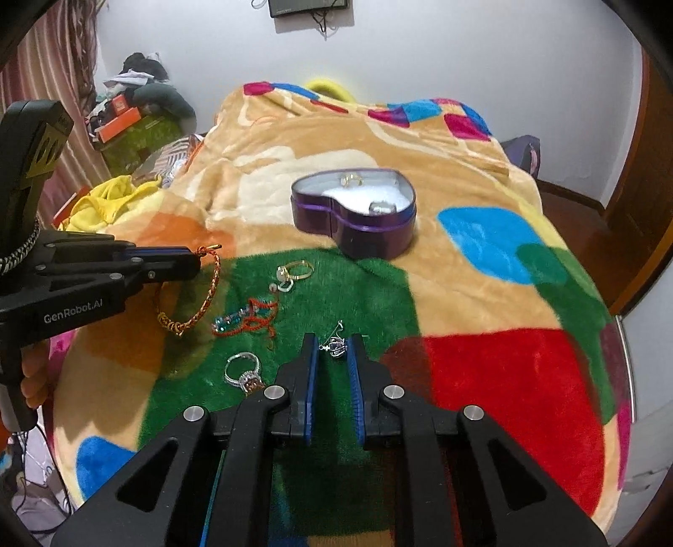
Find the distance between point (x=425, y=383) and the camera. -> approximately 113 mm
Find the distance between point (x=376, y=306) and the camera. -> approximately 148 mm
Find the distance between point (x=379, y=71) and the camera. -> approximately 1002 mm
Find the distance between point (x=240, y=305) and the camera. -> approximately 159 mm
